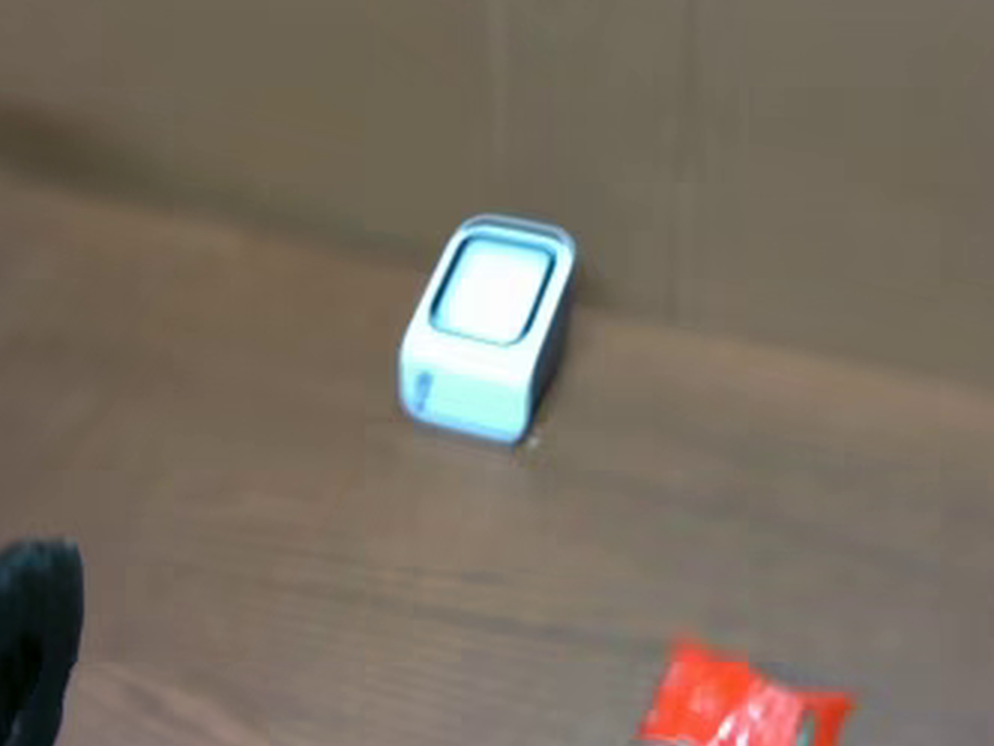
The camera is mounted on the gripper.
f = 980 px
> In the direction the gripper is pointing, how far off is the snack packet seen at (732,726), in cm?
21.6 cm
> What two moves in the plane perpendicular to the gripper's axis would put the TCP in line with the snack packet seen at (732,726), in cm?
right 7.7 cm, down 28.7 cm
